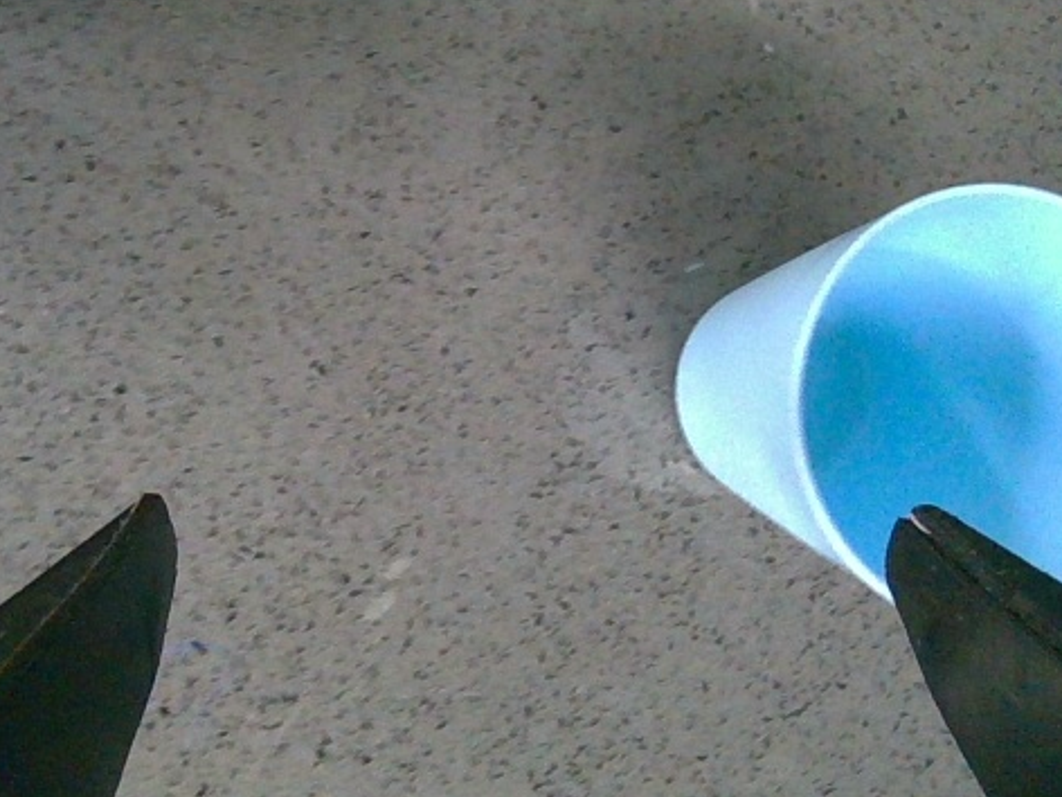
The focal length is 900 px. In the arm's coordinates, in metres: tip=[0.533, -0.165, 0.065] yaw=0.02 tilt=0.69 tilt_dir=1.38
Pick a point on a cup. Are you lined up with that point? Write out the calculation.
Cup: pixel (952, 386)
Going straight down, the gripper lands at: (385, 502)
Error right in the picture ≈ 0.126 m
Error up in the picture ≈ 0.029 m
Picture right, in the arm's axes = (cos(yaw), sin(yaw)) = (cos(0.02), sin(0.02)) = (1.000, 0.020)
Picture up, in the arm's axes = (-sin(yaw), cos(yaw)) = (-0.020, 1.000)
Move = error right × picture right + error up × picture up = 0.126 × (1.000, 0.020) + 0.029 × (-0.020, 1.000) = (0.125, 0.032) m
Target = tip + move = (0.533, -0.165) + (0.125, 0.032) = (0.658, -0.133) m
Distance to move = √(0.125² + 0.032²) = 0.129 m
Lined up (within 0.02 m)? 0.129 ≥ 0.02, so no
